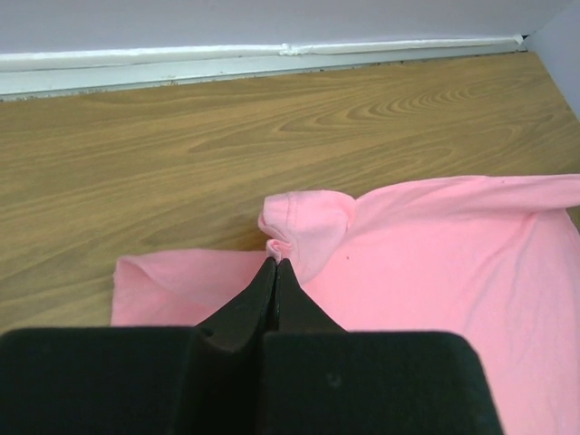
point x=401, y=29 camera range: 0.498 metres
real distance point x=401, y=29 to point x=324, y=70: 0.155 metres
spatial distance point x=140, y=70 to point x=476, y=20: 0.521 metres
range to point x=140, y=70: 0.344 metres
